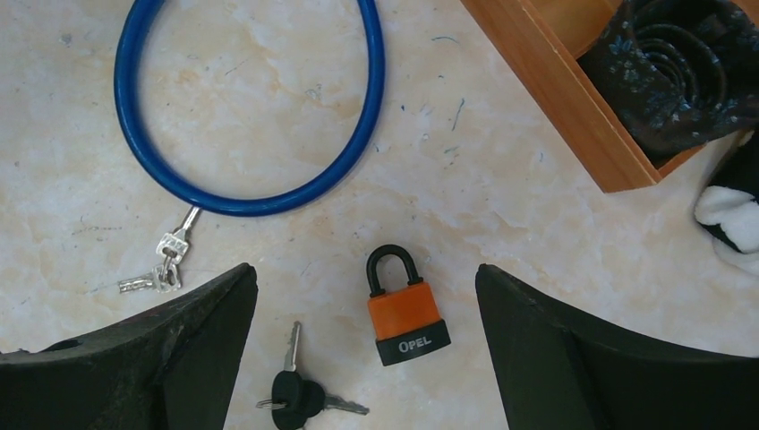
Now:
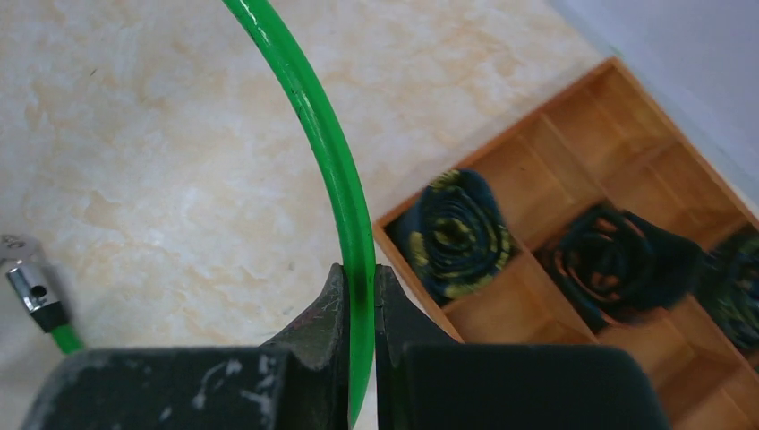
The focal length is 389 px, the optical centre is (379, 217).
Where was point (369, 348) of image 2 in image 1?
on the gripper
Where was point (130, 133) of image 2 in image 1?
out of view
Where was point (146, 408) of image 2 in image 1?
on the gripper
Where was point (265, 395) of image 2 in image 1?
on the gripper
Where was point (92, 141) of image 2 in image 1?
out of view
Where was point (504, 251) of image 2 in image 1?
out of view
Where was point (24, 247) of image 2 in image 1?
out of view
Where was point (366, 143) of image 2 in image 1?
out of view
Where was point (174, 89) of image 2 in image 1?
out of view
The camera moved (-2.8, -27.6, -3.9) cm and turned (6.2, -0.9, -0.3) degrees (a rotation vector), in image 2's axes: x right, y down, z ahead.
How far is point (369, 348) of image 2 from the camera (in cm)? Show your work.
Same point in image 1: it moves with the camera, so can't triangulate
Depth by eye ≈ 12.4 cm
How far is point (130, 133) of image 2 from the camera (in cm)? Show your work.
Same point in image 1: out of view, so can't triangulate
Depth by eye ≈ 35.4 cm
